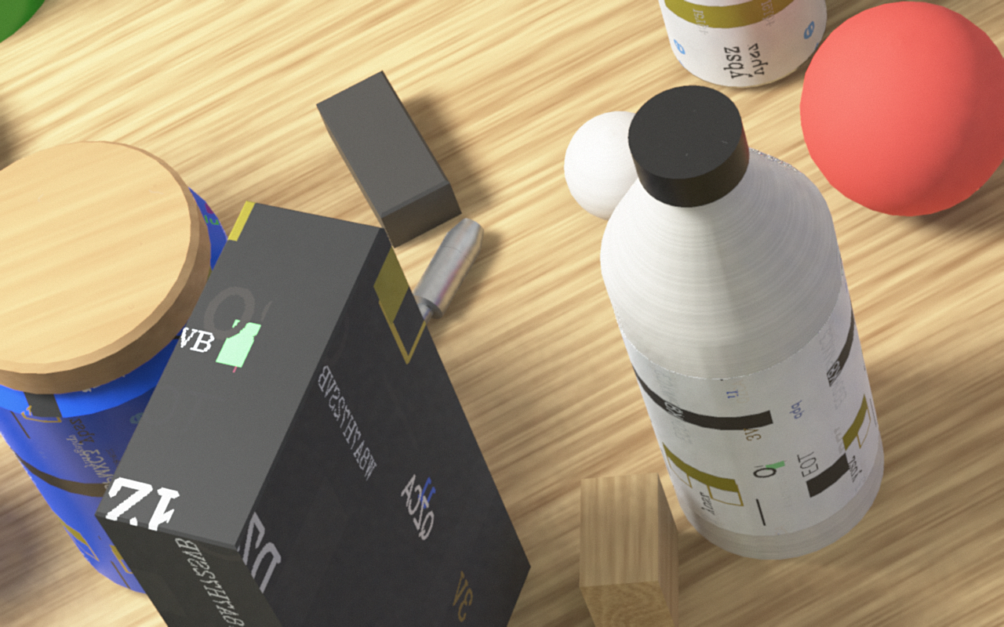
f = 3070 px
In this picture, how far from the camera is the plug near [448, 269] in cm? No need to be exact. ~99 cm
Which lies at the greater depth: the box near [311, 451] or the ball near [905, 108]? the ball
Tell which is farther away: the surface at [218, 188] or the bottle near [741, 332]. the surface at [218, 188]
Could you figure out which of the surface at [615, 240] and the surface at [361, 121] is farther away? the surface at [361, 121]
Which one is closer to the lens, the surface at [688, 49] or the surface at [183, 244], in this image? the surface at [183, 244]
